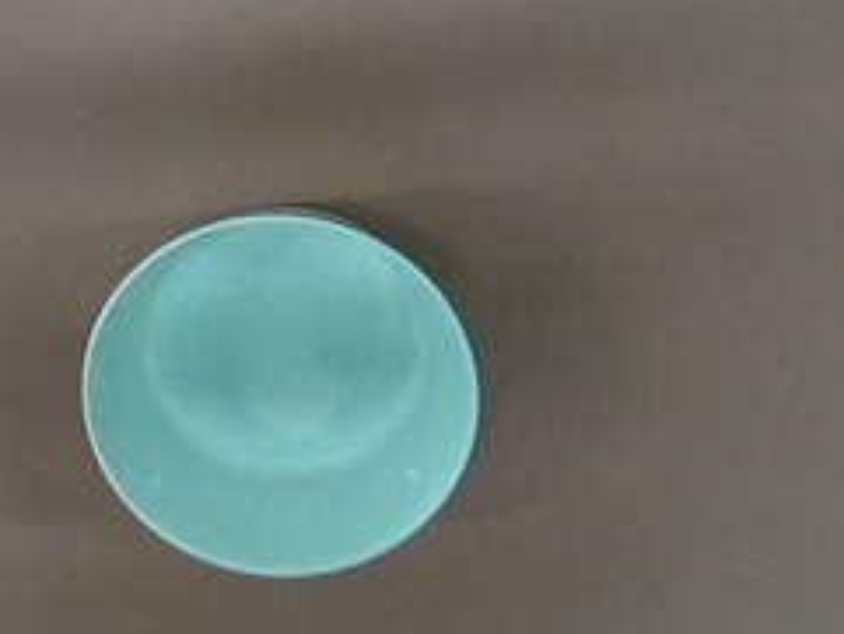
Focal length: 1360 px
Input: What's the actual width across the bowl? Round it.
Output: Maybe 13 cm.
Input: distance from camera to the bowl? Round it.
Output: I'd estimate 46 cm.
